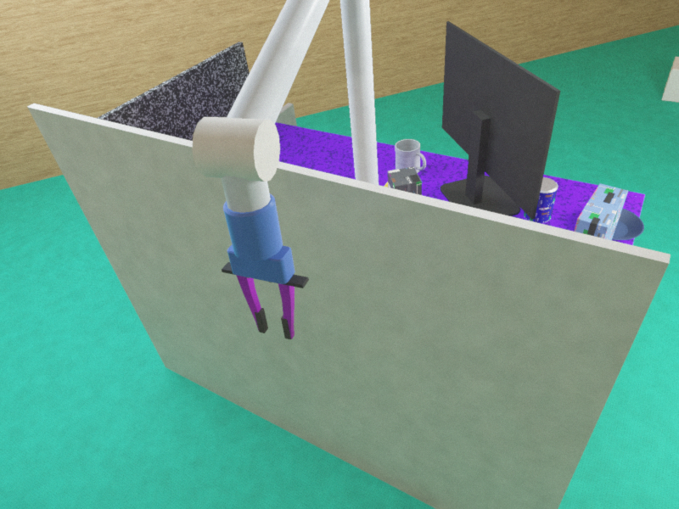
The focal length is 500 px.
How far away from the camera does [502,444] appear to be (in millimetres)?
1137

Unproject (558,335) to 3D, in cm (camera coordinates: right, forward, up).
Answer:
(37.1, 85.1, -13.8)

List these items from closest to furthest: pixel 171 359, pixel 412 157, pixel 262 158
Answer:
pixel 262 158
pixel 412 157
pixel 171 359

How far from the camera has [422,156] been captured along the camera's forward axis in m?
1.593

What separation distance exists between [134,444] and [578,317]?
160.4 cm

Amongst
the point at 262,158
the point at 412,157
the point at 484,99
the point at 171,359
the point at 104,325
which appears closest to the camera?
the point at 262,158

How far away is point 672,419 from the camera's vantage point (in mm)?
1678

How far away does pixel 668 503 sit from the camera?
4.874ft

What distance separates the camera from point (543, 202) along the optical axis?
135.3 centimetres

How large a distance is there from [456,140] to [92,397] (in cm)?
166.6

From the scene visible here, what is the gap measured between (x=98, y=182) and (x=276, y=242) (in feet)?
3.090

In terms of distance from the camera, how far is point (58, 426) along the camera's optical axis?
6.182 ft

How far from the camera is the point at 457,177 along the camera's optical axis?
161.5cm

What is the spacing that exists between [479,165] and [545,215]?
0.735ft

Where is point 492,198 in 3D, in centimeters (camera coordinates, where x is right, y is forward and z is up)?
(45.7, 149.5, 16.6)

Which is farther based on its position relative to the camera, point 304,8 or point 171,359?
point 171,359

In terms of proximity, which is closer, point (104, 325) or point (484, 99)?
point (484, 99)

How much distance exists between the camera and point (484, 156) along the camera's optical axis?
1.382m

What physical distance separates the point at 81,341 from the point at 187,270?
1.109 meters

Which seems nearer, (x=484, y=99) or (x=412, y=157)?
(x=484, y=99)

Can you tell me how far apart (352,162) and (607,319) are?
1.120 m

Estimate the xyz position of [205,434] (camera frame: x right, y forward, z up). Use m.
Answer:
(-0.480, 1.800, -0.647)

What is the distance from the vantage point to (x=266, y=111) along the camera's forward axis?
591mm
